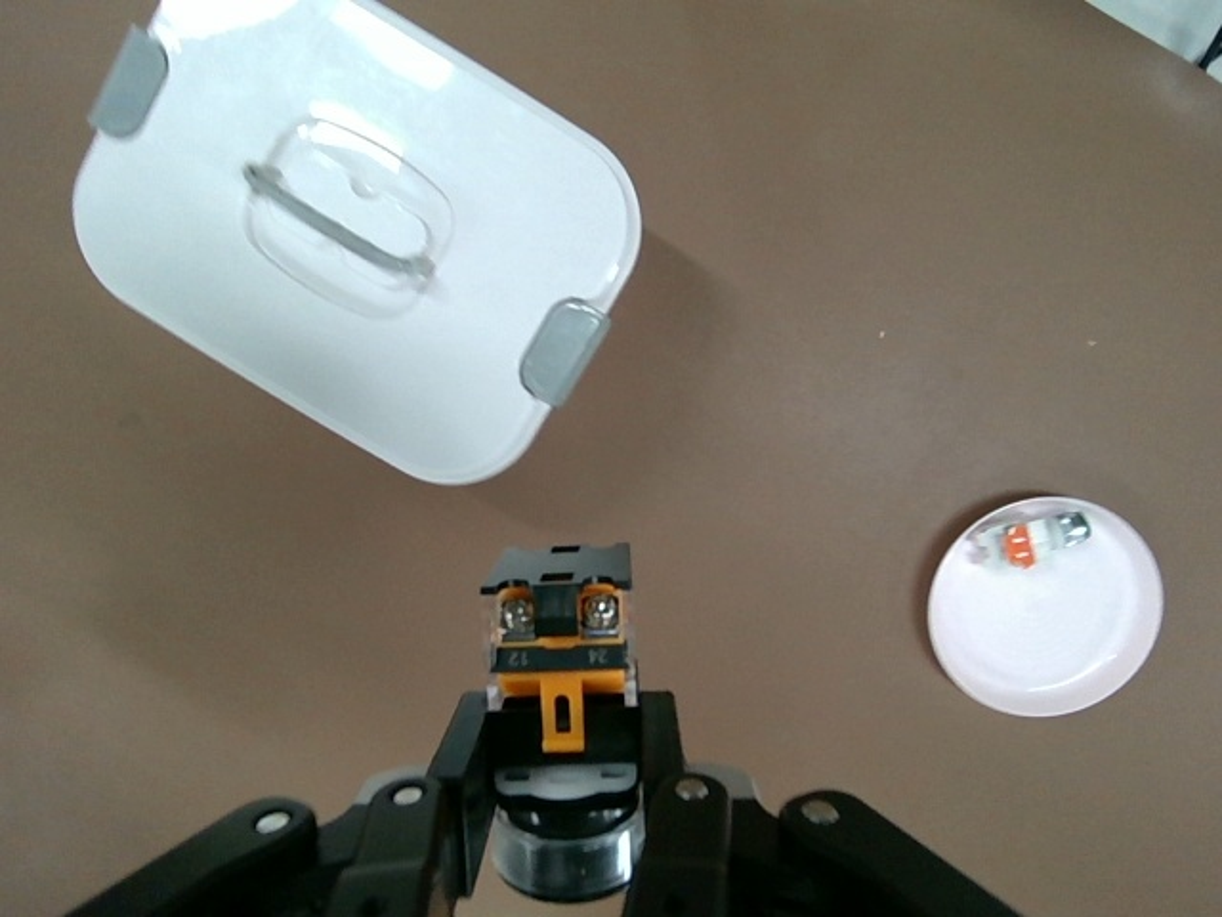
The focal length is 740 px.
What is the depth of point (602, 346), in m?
0.61
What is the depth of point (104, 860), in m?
0.69
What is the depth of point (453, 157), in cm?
44.4
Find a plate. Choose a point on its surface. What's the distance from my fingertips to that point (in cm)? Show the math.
Where the fingertips would meet: pixel (566, 730), depth ≈ 16.4 cm
Plate: pixel (1045, 639), depth ≈ 60.9 cm
Forward = object depth - fingertip depth = 60.9 - 16.4 = 44.5 cm
Right of the fingertips ≈ 36.8 cm
Down from the fingertips ≈ 8.8 cm
Distance = √(forward² + right² + down²) = √(44.5² + 36.8² + 8.8²) = 58.4 cm
